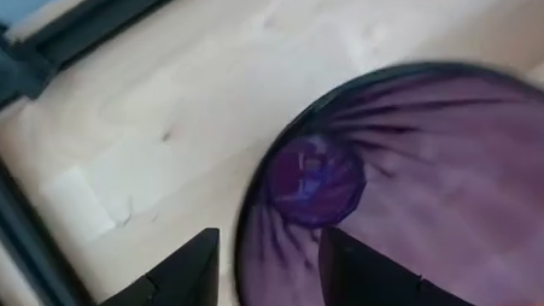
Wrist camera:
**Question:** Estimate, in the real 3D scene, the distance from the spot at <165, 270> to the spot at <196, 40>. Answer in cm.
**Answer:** 18.7 centimeters

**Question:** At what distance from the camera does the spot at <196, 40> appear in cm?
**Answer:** 23.4 centimeters

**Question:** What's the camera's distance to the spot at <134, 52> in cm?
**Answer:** 23.2 centimeters

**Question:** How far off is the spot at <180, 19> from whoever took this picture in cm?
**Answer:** 23.3 centimeters

